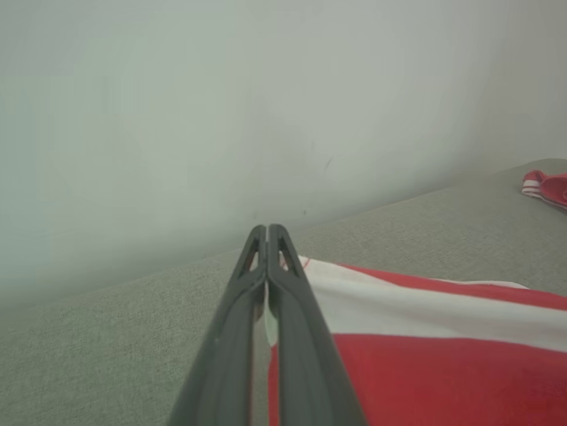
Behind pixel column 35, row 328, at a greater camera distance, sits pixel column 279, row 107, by 171 millimetres.
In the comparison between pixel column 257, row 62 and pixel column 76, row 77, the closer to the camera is pixel column 76, row 77.
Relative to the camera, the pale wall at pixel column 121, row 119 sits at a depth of 309 millimetres.
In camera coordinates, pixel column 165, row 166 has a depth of 360 millimetres.
